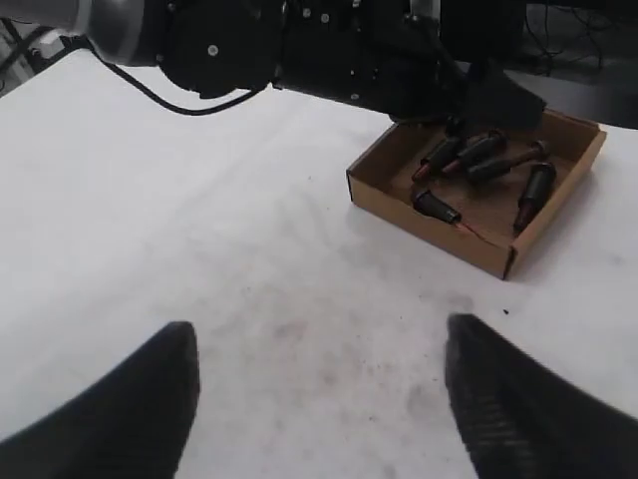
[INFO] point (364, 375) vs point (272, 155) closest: point (364, 375)
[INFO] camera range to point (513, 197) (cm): 43.0
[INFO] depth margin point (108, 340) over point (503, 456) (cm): 30.2
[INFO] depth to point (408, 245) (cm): 41.0
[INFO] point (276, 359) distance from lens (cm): 35.6
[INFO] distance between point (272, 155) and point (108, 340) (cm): 23.7
